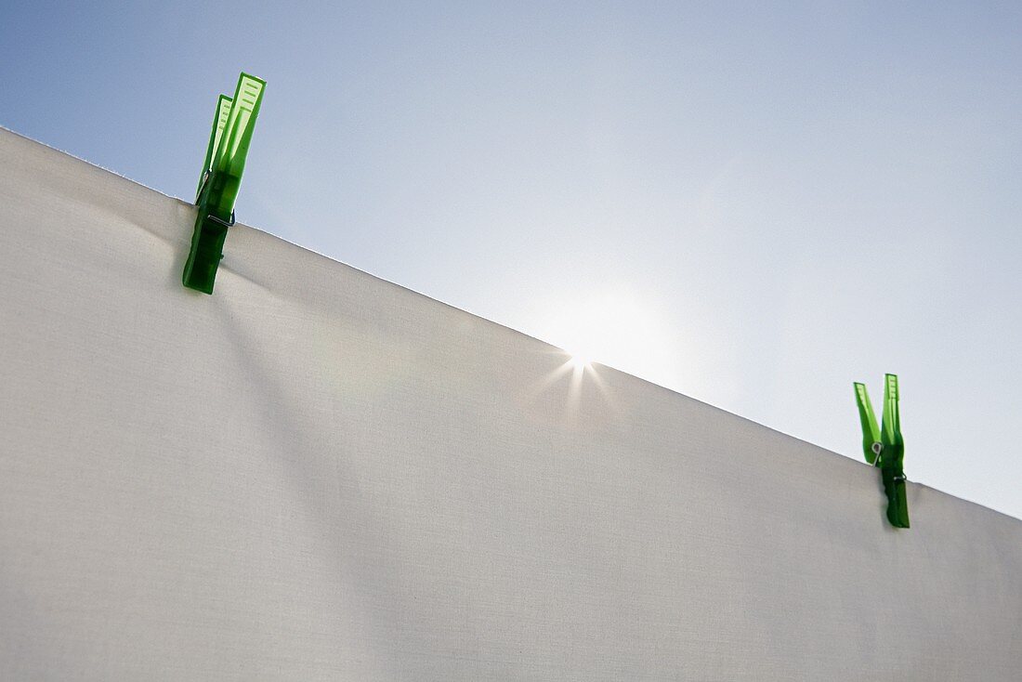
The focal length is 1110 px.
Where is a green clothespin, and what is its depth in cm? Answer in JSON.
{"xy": [222, 180], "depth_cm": 36.4}
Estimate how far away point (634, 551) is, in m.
0.432
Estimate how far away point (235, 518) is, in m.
0.349
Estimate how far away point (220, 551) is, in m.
0.344
